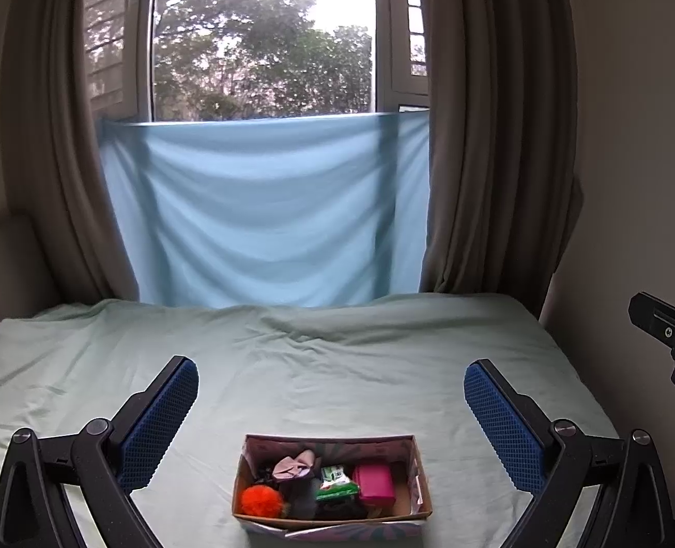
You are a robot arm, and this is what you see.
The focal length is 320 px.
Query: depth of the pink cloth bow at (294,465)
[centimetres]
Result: 46.4 centimetres.
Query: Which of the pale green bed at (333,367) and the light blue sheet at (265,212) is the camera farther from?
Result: The light blue sheet.
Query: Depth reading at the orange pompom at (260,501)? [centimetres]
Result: 39.7 centimetres.
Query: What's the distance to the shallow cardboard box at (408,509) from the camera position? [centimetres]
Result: 44.9 centimetres.
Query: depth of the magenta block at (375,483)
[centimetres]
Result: 46.0 centimetres.
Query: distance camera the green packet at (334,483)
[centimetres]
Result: 45.0 centimetres.
